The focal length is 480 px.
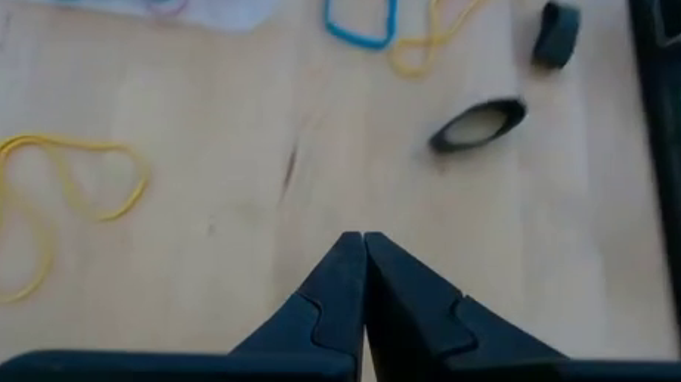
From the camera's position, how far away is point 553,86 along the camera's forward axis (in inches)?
12.42

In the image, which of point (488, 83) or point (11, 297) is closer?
point (11, 297)

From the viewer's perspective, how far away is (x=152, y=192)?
0.781 feet

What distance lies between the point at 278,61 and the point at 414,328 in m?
0.23

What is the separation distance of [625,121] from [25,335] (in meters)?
0.36

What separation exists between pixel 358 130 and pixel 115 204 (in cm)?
13.6

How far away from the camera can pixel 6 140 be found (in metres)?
0.23

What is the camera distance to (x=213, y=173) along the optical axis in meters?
0.25

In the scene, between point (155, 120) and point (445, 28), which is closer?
point (155, 120)

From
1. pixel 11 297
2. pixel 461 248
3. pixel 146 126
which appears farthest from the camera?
pixel 461 248

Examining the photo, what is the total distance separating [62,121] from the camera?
236 mm

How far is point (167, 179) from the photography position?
242 millimetres

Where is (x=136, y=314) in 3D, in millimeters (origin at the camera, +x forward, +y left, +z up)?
(221, 97, -59)

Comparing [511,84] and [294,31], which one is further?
[511,84]

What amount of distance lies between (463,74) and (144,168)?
198 millimetres

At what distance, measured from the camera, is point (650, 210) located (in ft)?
1.01

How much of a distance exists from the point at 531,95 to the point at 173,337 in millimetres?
253

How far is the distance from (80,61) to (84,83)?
0.01 metres

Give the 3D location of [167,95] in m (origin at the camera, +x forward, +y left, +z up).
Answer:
(0.253, 0.095, 0.053)

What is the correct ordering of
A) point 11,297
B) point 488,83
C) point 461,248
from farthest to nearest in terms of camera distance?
point 488,83 > point 461,248 > point 11,297

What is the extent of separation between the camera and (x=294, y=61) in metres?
0.28

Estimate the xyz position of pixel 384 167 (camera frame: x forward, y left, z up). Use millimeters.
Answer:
(272, -24, 13)

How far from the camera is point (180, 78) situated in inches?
10.15
